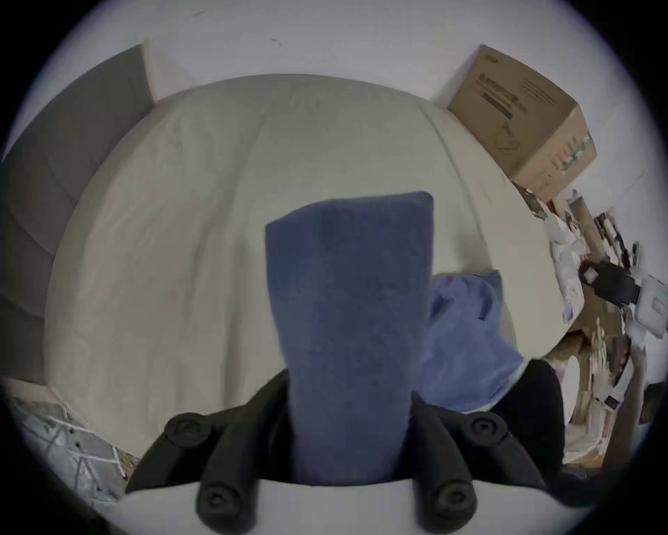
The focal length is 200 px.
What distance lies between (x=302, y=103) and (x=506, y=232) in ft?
2.024

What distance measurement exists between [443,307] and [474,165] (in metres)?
0.526

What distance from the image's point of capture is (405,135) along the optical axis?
420 millimetres

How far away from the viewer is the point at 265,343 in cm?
18.9

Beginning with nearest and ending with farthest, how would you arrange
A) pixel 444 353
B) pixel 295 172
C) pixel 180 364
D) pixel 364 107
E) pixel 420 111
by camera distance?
pixel 180 364, pixel 444 353, pixel 295 172, pixel 364 107, pixel 420 111

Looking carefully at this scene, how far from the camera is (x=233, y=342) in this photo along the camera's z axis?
18.3 centimetres

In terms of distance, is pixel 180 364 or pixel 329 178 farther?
pixel 329 178

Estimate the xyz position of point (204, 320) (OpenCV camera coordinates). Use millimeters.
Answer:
(-144, 58, 184)

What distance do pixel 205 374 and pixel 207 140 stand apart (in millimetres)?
420

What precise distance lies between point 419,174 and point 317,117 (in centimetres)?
27.3

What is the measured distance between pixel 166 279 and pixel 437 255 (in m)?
0.377

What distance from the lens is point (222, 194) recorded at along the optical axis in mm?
250

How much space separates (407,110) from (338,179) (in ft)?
1.801

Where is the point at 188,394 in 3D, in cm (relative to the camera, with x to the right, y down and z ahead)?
(-15.9, 13.8, 14.8)

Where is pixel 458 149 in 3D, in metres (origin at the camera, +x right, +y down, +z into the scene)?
(0.392, -0.377, 0.474)

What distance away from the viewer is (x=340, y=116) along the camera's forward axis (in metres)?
0.403

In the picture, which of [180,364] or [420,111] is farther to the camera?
[420,111]

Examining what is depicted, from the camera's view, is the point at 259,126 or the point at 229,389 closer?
the point at 229,389

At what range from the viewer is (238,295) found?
20.2 cm

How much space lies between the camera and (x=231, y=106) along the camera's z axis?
1.230 ft

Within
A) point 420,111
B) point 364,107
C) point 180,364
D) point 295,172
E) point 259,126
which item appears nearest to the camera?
point 180,364

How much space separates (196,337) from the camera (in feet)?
0.576

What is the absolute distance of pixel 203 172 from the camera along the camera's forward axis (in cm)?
26.3
